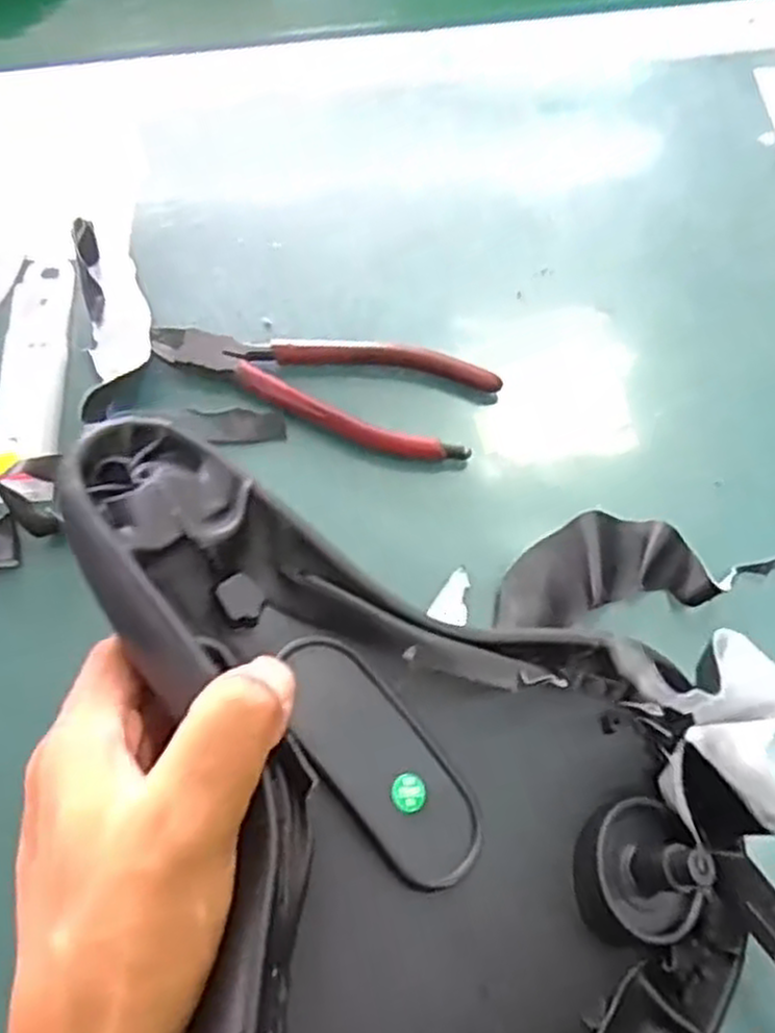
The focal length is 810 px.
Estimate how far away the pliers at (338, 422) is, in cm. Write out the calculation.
Edge pixels: (156, 328), (491, 394)
Physical size across the line of sight ≈ 15.4 cm
Apparent size = √((491 − 156)² + (394 − 328)²) = 341 px
Depth = focal length × physical size ÷ apparent size = 810 × 15.4 ÷ 341 = 36.6 cm
